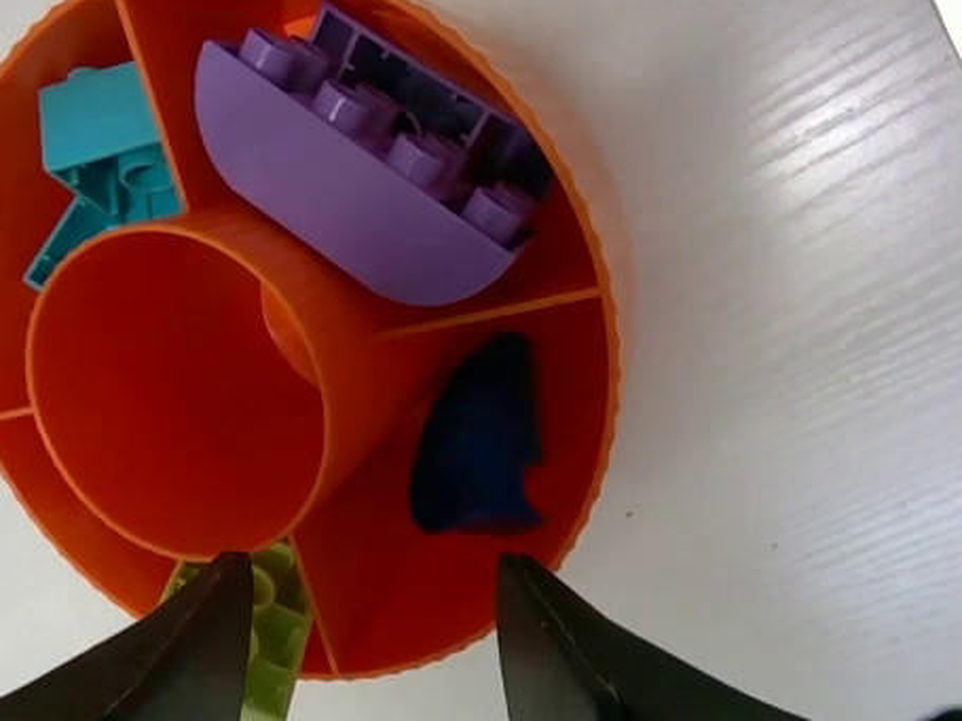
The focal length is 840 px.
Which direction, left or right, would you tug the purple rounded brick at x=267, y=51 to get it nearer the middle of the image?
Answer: right
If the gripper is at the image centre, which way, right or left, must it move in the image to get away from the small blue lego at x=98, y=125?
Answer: right
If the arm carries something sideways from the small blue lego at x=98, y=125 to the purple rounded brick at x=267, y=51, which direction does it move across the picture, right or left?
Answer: right
